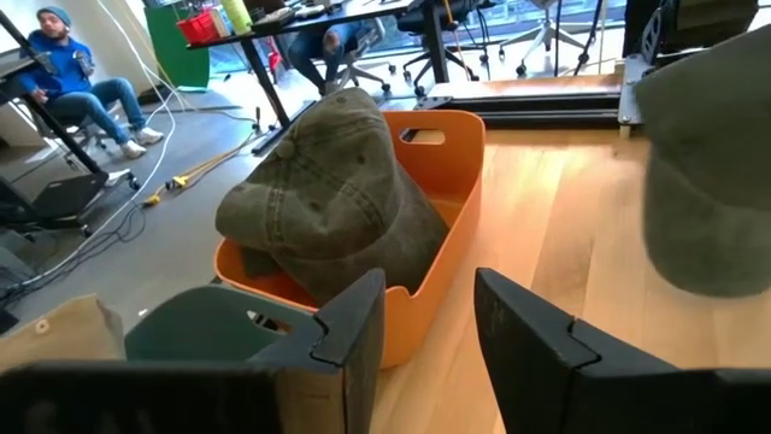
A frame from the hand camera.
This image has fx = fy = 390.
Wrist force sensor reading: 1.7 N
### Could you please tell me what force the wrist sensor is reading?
It reads 1.7 N.

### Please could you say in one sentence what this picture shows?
It shows a gripper's view of caps and bins on a wooden surface, with an office-like workspace in the background.

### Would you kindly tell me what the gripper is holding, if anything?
The gripper's fingers are open and don't appear to be holding anything.

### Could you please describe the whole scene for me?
An orange bin with a faded green cap in it sits on a light wooden surface, with a dark green container beside it and another similar cap off to the right. Dark gripper fingers reach in from the bottom of the view. Behind them is a workspace with desks, office chairs, cables on a grey floor and a person in a blue top sitting on the left.

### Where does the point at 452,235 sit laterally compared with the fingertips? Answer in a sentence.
The lateral move that lines the hand up with the point at 452,235 is 48 mm to the right.

